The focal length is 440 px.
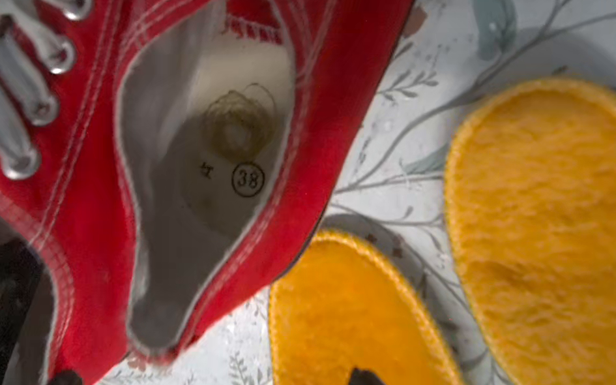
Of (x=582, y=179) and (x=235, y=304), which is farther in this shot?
(x=582, y=179)

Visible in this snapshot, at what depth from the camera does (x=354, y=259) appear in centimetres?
18.2

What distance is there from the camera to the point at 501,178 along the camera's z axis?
16.3cm

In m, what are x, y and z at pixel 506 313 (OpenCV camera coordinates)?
(0.067, 0.039, 0.178)

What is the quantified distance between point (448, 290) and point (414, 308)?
0.063ft

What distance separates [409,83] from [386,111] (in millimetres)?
12

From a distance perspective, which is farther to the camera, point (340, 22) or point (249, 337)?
point (249, 337)

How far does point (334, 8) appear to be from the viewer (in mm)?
106

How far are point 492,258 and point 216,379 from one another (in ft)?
0.43

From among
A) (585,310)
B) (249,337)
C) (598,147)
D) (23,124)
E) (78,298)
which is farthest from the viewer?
(249,337)

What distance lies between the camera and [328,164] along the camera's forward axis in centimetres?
13.7

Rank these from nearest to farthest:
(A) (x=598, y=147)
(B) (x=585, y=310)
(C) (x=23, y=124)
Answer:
(C) (x=23, y=124) → (A) (x=598, y=147) → (B) (x=585, y=310)

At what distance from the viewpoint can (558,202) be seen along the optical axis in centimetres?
16.7

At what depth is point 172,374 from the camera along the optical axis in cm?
21.7

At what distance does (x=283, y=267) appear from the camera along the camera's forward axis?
15.6 cm

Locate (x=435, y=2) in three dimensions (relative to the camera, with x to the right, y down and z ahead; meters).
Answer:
(0.042, -0.061, 0.157)

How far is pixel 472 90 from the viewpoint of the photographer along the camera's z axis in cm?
16.7

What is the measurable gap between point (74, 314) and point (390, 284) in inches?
4.54

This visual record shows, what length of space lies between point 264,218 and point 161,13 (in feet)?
0.18

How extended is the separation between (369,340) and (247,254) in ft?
0.28

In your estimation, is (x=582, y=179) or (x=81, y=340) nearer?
(x=81, y=340)

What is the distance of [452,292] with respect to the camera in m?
0.19

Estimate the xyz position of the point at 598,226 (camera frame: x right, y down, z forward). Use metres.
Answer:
(0.092, 0.009, 0.168)
